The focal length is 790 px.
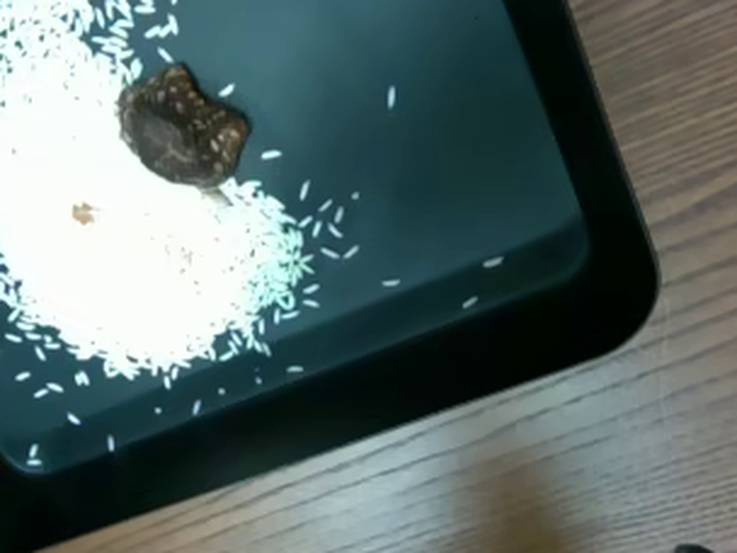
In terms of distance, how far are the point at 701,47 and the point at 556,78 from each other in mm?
46

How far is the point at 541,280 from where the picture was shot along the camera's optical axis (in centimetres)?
28.5

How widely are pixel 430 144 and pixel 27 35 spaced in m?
0.14

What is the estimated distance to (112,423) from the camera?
0.31 metres

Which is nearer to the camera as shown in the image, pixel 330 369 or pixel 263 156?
pixel 263 156

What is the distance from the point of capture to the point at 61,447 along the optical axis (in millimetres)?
313

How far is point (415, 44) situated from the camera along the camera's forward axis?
25.6 cm

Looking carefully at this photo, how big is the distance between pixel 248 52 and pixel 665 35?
0.428ft

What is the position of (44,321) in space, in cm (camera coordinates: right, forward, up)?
(-12.5, 29.0, -1.7)

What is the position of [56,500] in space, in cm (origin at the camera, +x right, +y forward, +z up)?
(-12.8, 30.7, -9.2)

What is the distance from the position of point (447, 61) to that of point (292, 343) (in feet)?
0.37

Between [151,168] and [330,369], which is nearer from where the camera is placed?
[151,168]

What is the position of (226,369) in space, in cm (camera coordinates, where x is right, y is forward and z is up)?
(-5.5, 29.8, -3.6)

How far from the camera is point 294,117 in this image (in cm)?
26.3

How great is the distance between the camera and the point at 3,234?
278mm

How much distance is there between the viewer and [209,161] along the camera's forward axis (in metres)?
0.25

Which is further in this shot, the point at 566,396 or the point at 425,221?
the point at 566,396

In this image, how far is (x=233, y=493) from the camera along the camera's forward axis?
321 millimetres

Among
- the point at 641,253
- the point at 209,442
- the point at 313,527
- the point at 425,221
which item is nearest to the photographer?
the point at 641,253

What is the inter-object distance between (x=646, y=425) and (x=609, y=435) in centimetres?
1.3

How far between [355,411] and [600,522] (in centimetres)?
11.7

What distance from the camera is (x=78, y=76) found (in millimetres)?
257

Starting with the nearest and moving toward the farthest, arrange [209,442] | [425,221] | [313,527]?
[425,221] < [209,442] < [313,527]
